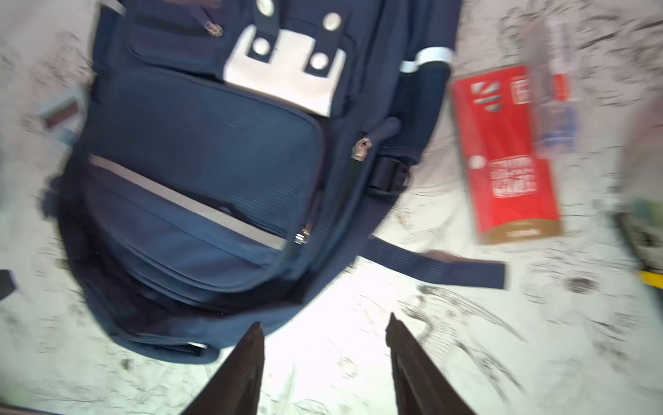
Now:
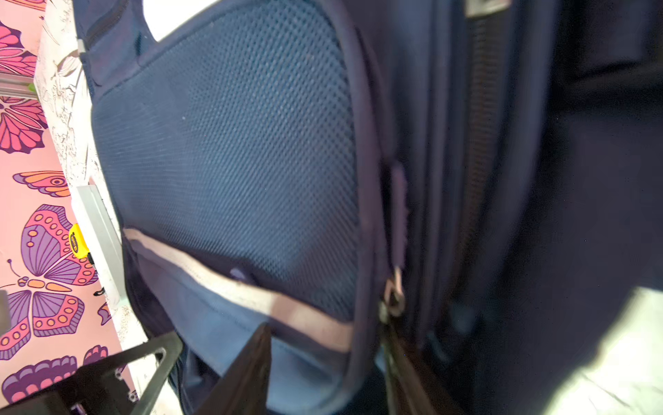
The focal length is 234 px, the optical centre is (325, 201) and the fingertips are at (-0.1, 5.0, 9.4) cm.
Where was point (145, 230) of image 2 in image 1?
[127, 166]
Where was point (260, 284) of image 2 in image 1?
[237, 218]
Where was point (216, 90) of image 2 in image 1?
[257, 127]
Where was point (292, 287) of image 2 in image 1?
[256, 222]
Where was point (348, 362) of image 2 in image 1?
[276, 256]
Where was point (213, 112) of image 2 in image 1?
[248, 132]
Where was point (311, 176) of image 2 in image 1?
[289, 181]
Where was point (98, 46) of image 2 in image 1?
[154, 34]
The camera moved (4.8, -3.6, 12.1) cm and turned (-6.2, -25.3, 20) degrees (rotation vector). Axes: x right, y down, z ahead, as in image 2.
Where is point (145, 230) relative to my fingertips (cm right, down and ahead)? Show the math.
Same point in image 1: (127, 166)
Lens distortion: small
Corrected for the turn = (127, 166) rotated by (6.2, 25.3, -20) degrees = (257, 190)
Shift in x = 257 - 145 = 112 px
Pixels from centre = 257 - 325 = -68 px
Depth = (focal length * move right - pixels from centre * move ahead) / shift = (234 * 4.8 - (-68) * 12.1) / 112 = (1123.2 - (-822.8)) / 112 = 1946 / 112 = 17.4 cm
Right of the camera = (x - centre x) * depth / focal length = (145 - 325) * 17.4 / 234 = -13.4 cm
Down from the camera = (y - centre y) * depth / focal length = (230 - 201) * 17.4 / 234 = 2.2 cm
Offset = (right, down, depth) - fingertips = (-13.4, 2.2, 17.4) - (-0.1, 5.0, 9.4) = (-13.3, -2.8, 8.0) cm
If I closed now, would that point be between the fingertips? no
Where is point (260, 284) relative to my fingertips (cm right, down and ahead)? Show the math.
Same point in image 1: (237, 218)
Lens distortion: small
Corrected for the turn = (237, 218) rotated by (6.2, 25.3, -20) degrees = (348, 202)
Shift in x = 348 - 260 = 88 px
Pixels from centre = 348 - 325 = 23 px
Depth = (focal length * move right - pixels from centre * move ahead) / shift = (234 * 4.8 - 23 * 12.1) / 88 = (1123.2 - 278.3) / 88 = 844.9 / 88 = 9.6 cm
Right of the camera ≈ -2.6 cm
Down from the camera ≈ 3.2 cm
Offset = (right, down, depth) - fingertips = (-2.6, 3.2, 9.6) - (-0.1, 5.0, 9.4) = (-2.5, -1.8, 0.2) cm
If I closed now, would that point be between the fingertips? maybe
